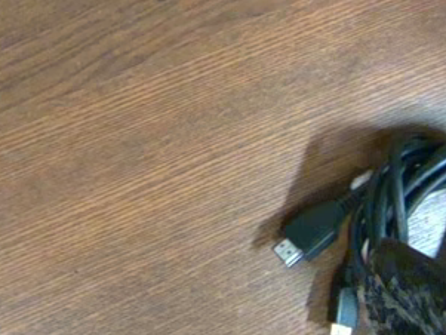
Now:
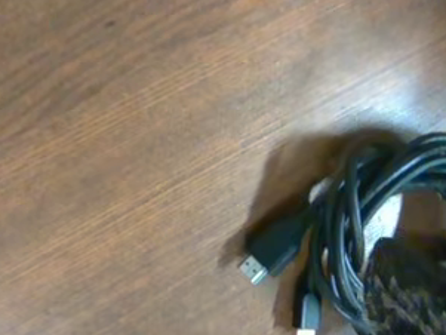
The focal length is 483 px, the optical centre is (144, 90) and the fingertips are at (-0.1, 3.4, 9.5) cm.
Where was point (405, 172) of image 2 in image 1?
out of view
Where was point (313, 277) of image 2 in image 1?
[351, 270]
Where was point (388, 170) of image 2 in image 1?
[434, 158]
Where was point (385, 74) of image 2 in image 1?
[436, 71]
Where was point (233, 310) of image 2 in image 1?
[265, 296]
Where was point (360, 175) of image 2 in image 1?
[405, 162]
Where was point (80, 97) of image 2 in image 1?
[127, 64]
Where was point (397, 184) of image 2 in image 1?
[444, 174]
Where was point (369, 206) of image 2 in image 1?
[413, 195]
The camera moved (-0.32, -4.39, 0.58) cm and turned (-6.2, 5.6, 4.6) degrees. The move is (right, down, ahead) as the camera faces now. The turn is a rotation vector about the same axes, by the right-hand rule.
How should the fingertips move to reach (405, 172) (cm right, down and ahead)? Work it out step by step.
Same point in image 1: out of view, so can't triangulate
Estimated depth ~ 24.2 cm
Right of the camera ~ 13.2 cm
Down from the camera ~ 4.2 cm
Offset = (right, down, depth) - fingertips = (13.2, 4.2, 24.2) - (-0.1, 3.4, 9.5) = (13.3, 0.8, 14.7) cm
Between the fingers? no
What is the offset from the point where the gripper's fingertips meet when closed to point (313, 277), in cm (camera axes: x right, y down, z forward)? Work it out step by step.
Same point in image 1: (351, 270)
Lens distortion: small
Corrected for the turn = (351, 270) rotated by (6.2, -5.6, -4.6) degrees = (302, 193)
Parallax in y = 193 - 277 = -84 px
Pixels from centre = 193 - 90 = 103 px
Depth = (focal length * move down - pixels from centre * move ahead) / parallax = (483 * (-4.39) - 103 * 0.58) / (-84) = (-2120.37 - 59.74) / (-84) = -2180.11 / (-84) = 26.0 cm
Right of the camera ~ 9.2 cm
Down from the camera ~ 10.2 cm
Offset = (right, down, depth) - fingertips = (9.2, 10.2, 26.0) - (-0.1, 3.4, 9.5) = (9.3, 6.8, 16.5) cm
Between the fingers? no
